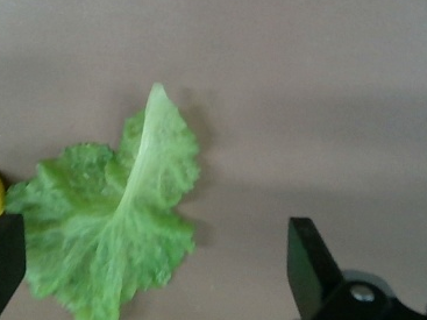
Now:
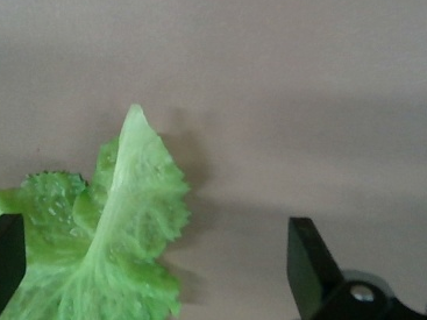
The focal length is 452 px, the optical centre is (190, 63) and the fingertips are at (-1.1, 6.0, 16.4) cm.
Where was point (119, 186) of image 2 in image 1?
[145, 148]
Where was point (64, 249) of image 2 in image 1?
[99, 204]
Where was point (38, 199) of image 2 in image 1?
[74, 166]
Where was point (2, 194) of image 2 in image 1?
[45, 163]
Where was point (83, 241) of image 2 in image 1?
[113, 197]
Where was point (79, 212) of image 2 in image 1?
[111, 173]
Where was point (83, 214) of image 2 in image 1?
[114, 175]
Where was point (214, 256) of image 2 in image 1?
[221, 207]
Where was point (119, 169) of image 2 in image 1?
[145, 134]
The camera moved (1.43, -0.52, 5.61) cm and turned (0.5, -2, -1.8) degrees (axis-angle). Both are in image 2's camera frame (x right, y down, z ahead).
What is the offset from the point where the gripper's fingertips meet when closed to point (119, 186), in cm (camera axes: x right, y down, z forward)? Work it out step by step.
Same point in image 1: (145, 148)
Lens distortion: small
With the camera's turn undone = (145, 148) rotated by (-0.5, 2, 1.8) degrees = (158, 151)
Parallax in x = 158 - 119 = 39 px
Pixels from centre = 158 - 190 = -32 px
Depth = (focal length · move right - pixels from centre · move ahead) / parallax = (452 · 1.43 - (-32) · 5.61) / 39 = (646.36 - (-179.52)) / 39 = 825.88 / 39 = 21.2 cm
Right of the camera = (x - centre x) · depth / focal length = (119 - 190) · 21.2 / 452 = -3.3 cm
Down from the camera = (y - centre y) · depth / focal length = (186 - 63) · 21.2 / 452 = 5.8 cm
Offset = (right, down, depth) - fingertips = (-3.3, 5.8, 21.2) - (-1.1, 6.0, 16.4) = (-2.2, -0.2, 4.8) cm
Is that point where the fingertips would close? no
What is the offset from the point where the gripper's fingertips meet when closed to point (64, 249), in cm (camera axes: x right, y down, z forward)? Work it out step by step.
Same point in image 1: (99, 204)
Lens distortion: small
With the camera's turn undone = (99, 204) rotated by (-0.5, 2, 1.8) degrees = (111, 205)
Parallax in x = 111 - 64 = 47 px
Pixels from centre = 111 - 190 = -79 px
Depth = (focal length · move right - pixels from centre · move ahead) / parallax = (452 · 1.43 - (-79) · 5.61) / 47 = (646.36 - (-443.19)) / 47 = 1089.55 / 47 = 23.2 cm
Right of the camera = (x - centre x) · depth / focal length = (64 - 190) · 23.2 / 452 = -6.5 cm
Down from the camera = (y - centre y) · depth / focal length = (249 - 63) · 23.2 / 452 = 9.5 cm
Offset = (right, down, depth) - fingertips = (-6.5, 9.5, 23.2) - (-1.1, 6.0, 16.4) = (-5.4, 3.5, 6.8) cm
Is that point where the fingertips would close? no
